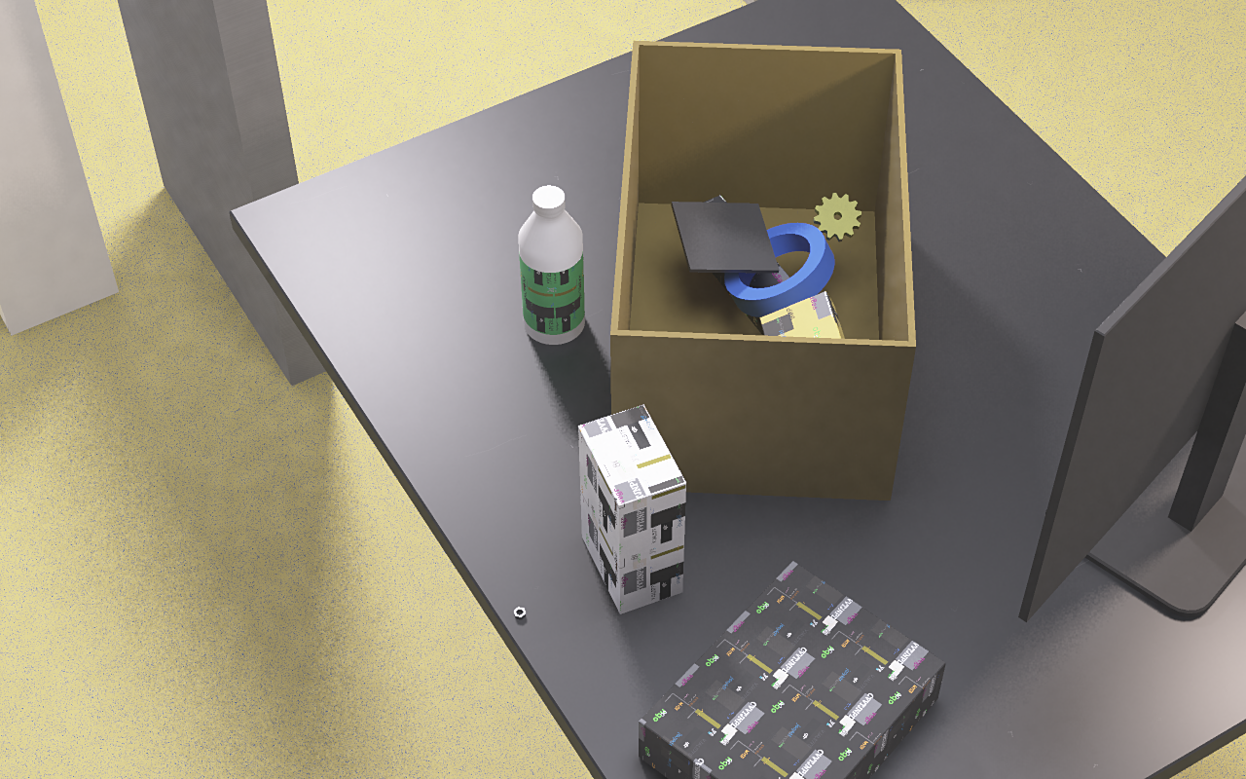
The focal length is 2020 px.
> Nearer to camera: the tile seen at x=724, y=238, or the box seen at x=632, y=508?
the box
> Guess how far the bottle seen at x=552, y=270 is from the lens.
193 centimetres
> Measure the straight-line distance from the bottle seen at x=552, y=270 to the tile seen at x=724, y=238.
18 centimetres
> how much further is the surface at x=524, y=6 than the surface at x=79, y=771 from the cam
100 centimetres
